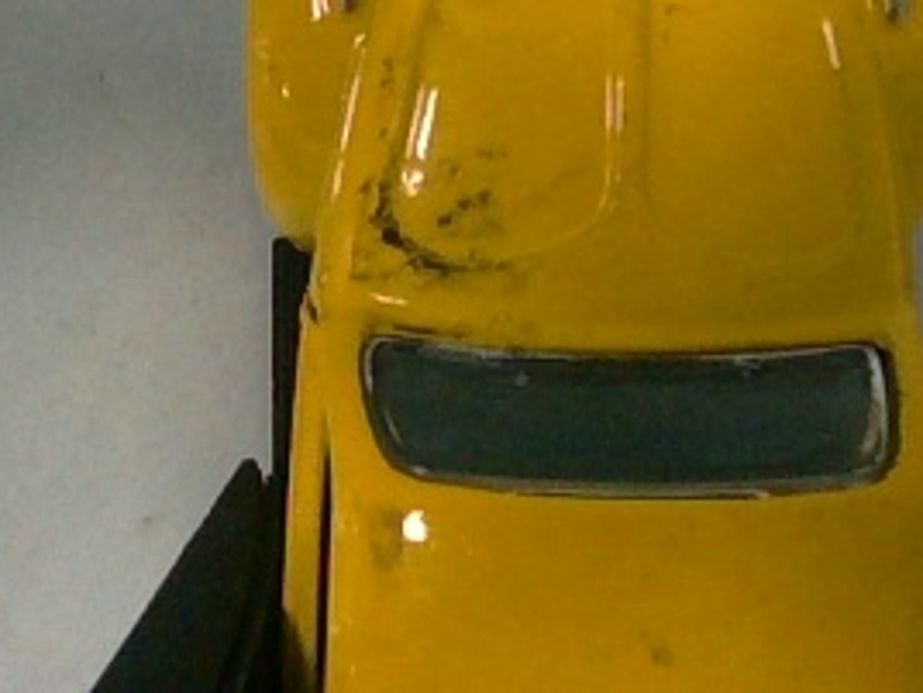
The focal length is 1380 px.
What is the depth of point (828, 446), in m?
0.076
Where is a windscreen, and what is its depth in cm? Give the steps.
Location: (628, 415)
Edges: (369, 416), (892, 424)
Size in the image = sqrt((892 - 369)**2 + (424 - 416)**2) = 523 px
True size ~ 2.9 cm
Depth = focal length * true size / size in the image = 1380 * 2.9 / 523 = 7.7 cm
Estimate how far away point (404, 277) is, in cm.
7.8
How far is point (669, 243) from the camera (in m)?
0.077
